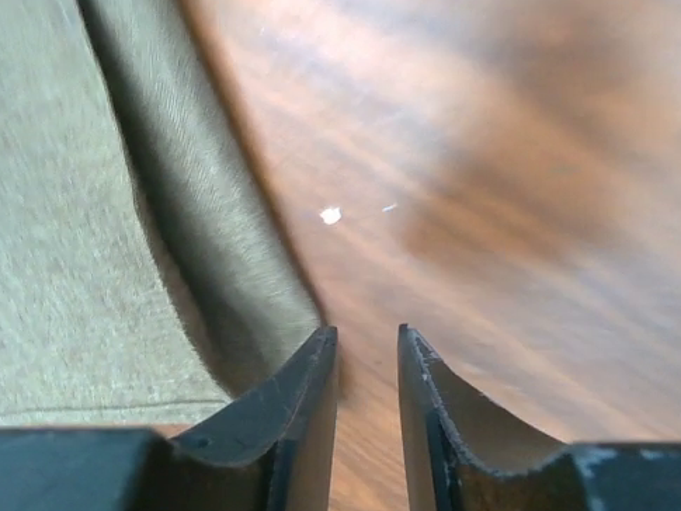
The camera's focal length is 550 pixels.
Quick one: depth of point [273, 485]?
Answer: Seen from the camera, point [273, 485] lies at a depth of 6.6cm.
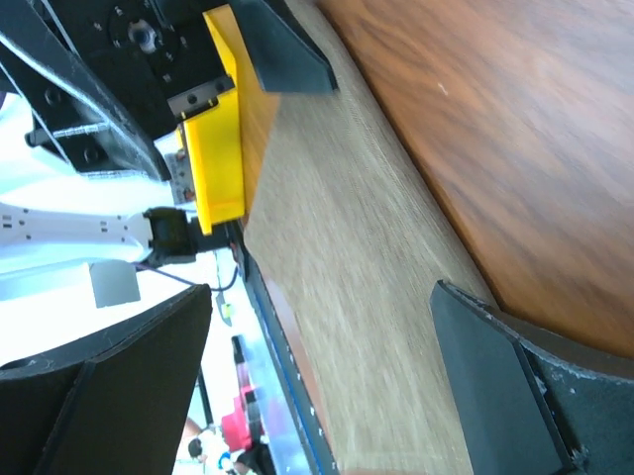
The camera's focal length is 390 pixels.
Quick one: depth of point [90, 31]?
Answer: Seen from the camera, point [90, 31] lies at a depth of 19.9cm.
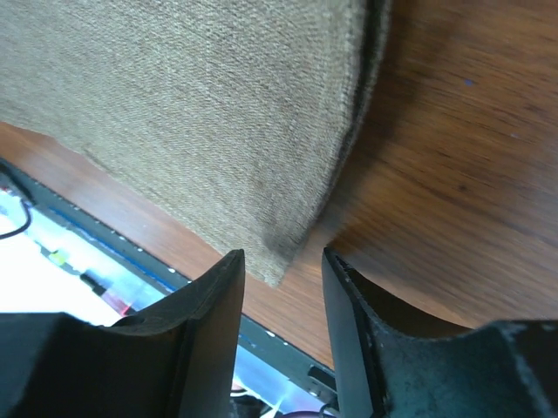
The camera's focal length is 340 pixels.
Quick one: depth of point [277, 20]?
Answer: Seen from the camera, point [277, 20] lies at a depth of 7.7cm.
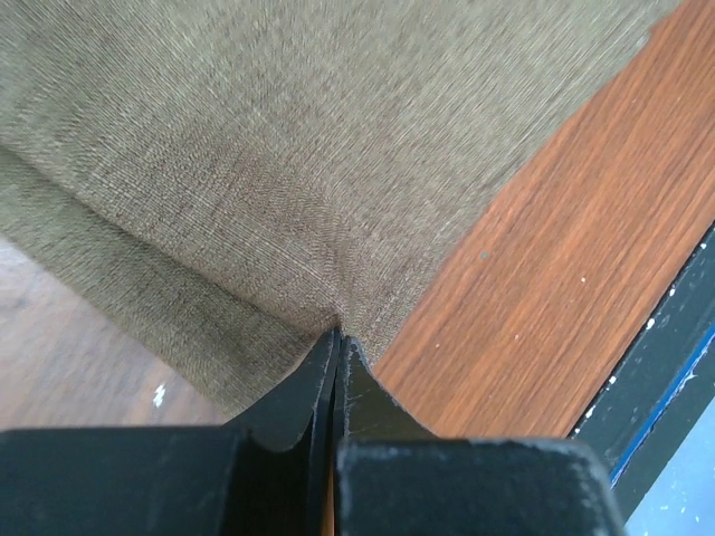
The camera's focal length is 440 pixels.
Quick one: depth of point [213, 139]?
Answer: Seen from the camera, point [213, 139] lies at a depth of 14.0cm.
